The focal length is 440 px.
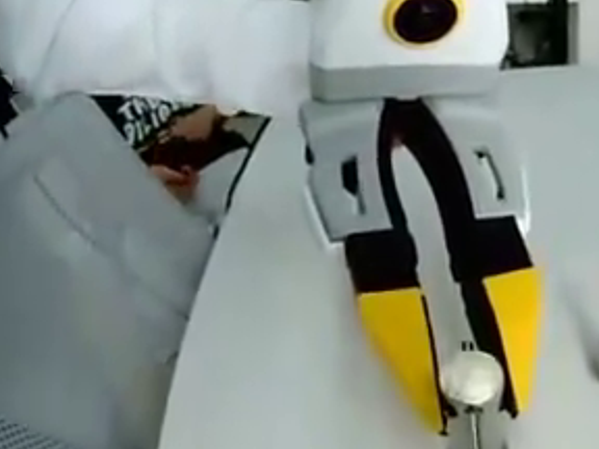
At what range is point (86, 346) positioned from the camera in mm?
248

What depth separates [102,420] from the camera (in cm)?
23.2

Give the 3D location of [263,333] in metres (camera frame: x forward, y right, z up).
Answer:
(0.252, -0.023, -0.062)

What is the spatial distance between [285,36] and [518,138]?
0.236 meters

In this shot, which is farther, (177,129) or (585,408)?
(177,129)

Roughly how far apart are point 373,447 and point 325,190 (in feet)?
0.363

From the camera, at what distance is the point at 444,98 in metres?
0.172

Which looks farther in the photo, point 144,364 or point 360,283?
point 144,364

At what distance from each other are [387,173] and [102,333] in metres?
0.208

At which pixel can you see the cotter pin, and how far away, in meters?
(475, 433), 0.105 meters

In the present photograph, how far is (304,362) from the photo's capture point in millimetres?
224

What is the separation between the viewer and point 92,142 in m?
0.298

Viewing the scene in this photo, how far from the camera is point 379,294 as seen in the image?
133 mm

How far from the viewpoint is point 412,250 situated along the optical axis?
0.463 ft

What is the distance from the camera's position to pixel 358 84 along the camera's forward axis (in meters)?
0.163

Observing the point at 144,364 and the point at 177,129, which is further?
the point at 177,129

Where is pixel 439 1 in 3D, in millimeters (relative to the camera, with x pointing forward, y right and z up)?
(130, 41, 76)

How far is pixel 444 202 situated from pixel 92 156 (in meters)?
0.250
